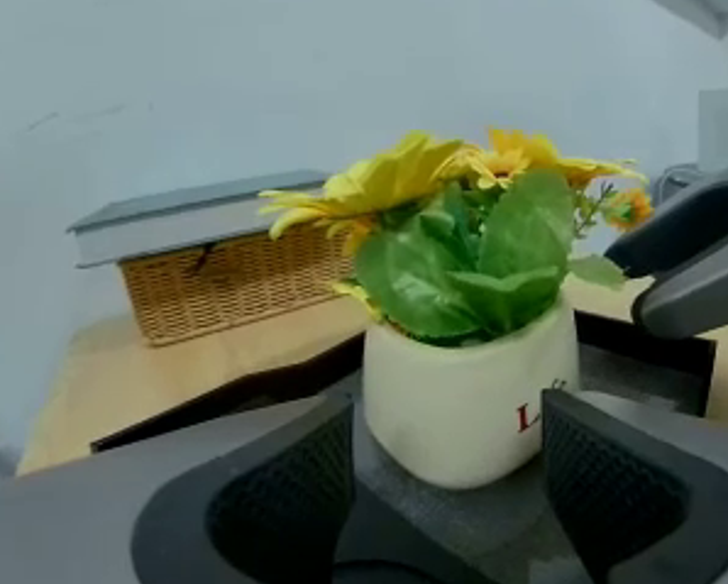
Q: The spot at pixel (182, 472) vs the spot at pixel (514, 57), which is nearer the lens?
A: the spot at pixel (182, 472)
Q: Need depth of the spot at pixel (680, 52) from the camera.
A: 0.844 m
Q: How much is the distance from the spot at pixel (335, 504) to the spot at pixel (514, 57)?
A: 0.755 m
